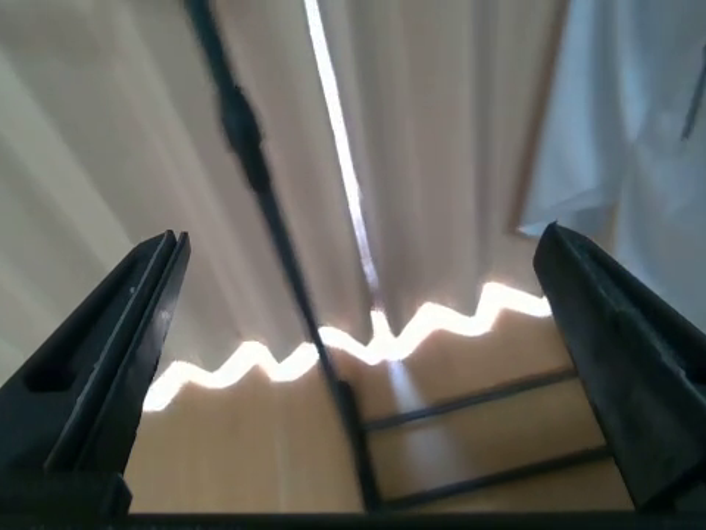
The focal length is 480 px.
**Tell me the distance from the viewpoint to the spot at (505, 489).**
~0.933 m

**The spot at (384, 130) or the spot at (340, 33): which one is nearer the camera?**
the spot at (340, 33)

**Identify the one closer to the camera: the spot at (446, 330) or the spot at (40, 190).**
the spot at (40, 190)

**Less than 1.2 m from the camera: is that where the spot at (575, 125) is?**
yes

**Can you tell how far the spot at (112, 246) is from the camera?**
~0.782 m

